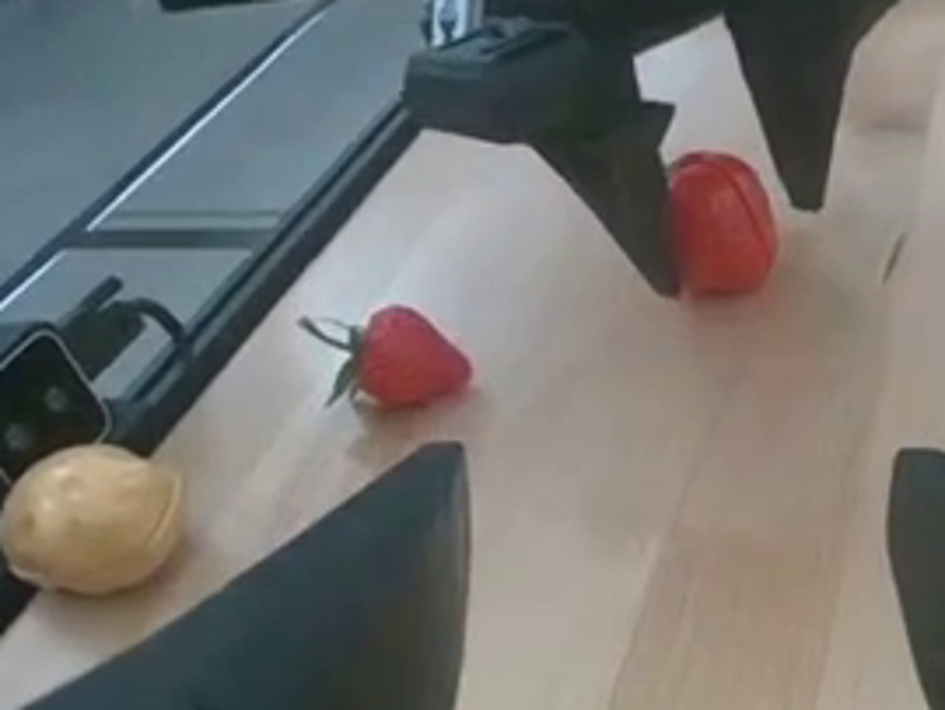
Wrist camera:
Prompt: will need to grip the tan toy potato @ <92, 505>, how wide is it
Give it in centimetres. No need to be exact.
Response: Roughly 5 cm.

